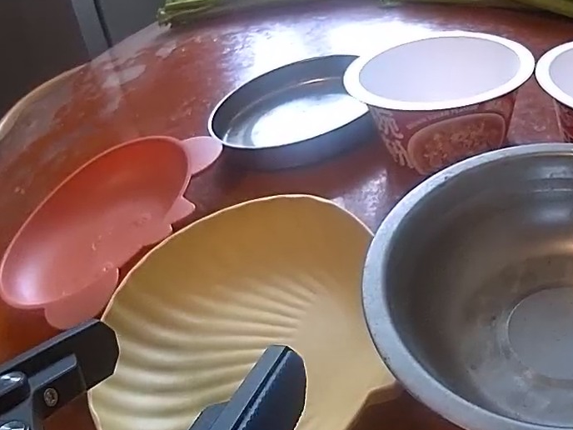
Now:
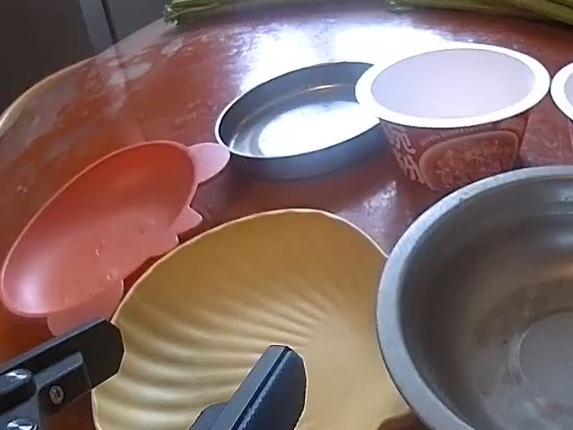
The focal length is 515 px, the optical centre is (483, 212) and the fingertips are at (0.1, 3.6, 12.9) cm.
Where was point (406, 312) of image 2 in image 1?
[392, 290]
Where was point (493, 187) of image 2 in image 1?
[477, 165]
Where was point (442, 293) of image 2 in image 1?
[429, 272]
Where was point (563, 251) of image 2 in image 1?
[550, 227]
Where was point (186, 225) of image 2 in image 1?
[179, 214]
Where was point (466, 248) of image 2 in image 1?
[452, 227]
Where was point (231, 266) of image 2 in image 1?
[223, 253]
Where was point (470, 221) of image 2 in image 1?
[454, 199]
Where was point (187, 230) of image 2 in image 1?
[180, 219]
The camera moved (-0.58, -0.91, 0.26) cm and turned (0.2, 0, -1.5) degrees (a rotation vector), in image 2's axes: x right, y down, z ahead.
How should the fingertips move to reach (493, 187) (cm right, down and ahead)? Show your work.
In image 1: (477, 165)
Lens distortion: small
With the camera's turn undone = (477, 165) rotated by (-0.2, 0, 1.5) degrees = (478, 167)
Disparity in y = 167 - 187 = -20 px
Pixels from centre = 167 - 212 = -45 px
Depth = (focal length * move down - pixels from centre * move ahead) / disparity = (515 * (-0.91) - (-45) * 0.26) / (-20) = (-468.65 - (-11.7)) / (-20) = -456.95 / (-20) = 22.8 cm
Right of the camera = (x - centre x) * depth / focal length = (493 - 483) * 22.8 / 515 = 0.4 cm
Down from the camera = (y - centre y) * depth / focal length = (187 - 212) * 22.8 / 515 = -1.1 cm
From the fingertips = (right, down, depth) - fingertips = (0.4, -1.1, 22.8) - (0.1, 3.6, 12.9) = (0.3, -4.7, 9.9) cm
Between the fingers? no
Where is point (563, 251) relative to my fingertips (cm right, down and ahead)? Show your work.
In image 1: (550, 227)
Lens distortion: small
With the camera's turn undone = (550, 227) rotated by (-0.2, 0, 1.5) degrees = (550, 231)
Disparity in y = 231 - 251 = -20 px
Pixels from centre = 231 - 212 = 19 px
Depth = (focal length * move down - pixels from centre * move ahead) / disparity = (515 * (-0.91) - 19 * 0.26) / (-20) = (-468.65 - 4.94) / (-20) = -473.59 / (-20) = 23.7 cm
Right of the camera = (x - centre x) * depth / focal length = (563 - 483) * 23.7 / 515 = 3.7 cm
Down from the camera = (y - centre y) * depth / focal length = (251 - 212) * 23.7 / 515 = 1.8 cm
From the fingertips = (right, down, depth) - fingertips = (3.7, 1.8, 23.7) - (0.1, 3.6, 12.9) = (3.6, -1.8, 10.8) cm
Between the fingers? no
